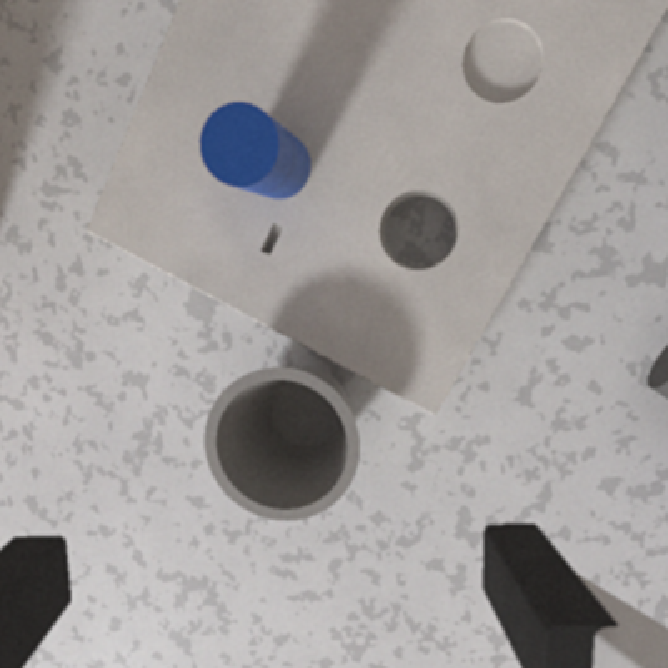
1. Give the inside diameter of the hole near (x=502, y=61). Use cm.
2.9 cm
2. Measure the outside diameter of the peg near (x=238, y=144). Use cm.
2.5 cm
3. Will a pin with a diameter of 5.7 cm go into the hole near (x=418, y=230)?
no
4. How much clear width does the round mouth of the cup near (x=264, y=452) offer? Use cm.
5.2 cm
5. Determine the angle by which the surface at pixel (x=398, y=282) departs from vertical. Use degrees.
90°
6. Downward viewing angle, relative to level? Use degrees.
80°
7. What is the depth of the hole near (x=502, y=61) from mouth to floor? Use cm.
0.5 cm
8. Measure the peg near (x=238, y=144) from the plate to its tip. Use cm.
6.0 cm
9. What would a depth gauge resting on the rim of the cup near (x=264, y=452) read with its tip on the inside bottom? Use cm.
5.5 cm
